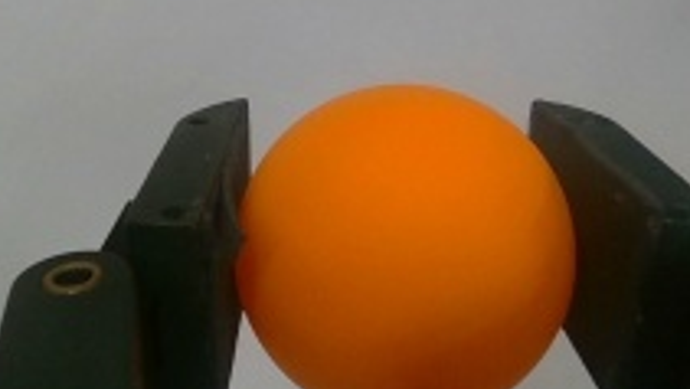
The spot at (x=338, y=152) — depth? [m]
0.087 m

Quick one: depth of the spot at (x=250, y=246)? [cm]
8.9 cm

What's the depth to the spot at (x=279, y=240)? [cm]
8.6 cm

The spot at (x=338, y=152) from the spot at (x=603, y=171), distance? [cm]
3.2 cm

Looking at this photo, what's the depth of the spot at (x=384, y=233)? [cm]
8.2 cm

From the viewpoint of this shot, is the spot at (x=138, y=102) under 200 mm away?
no

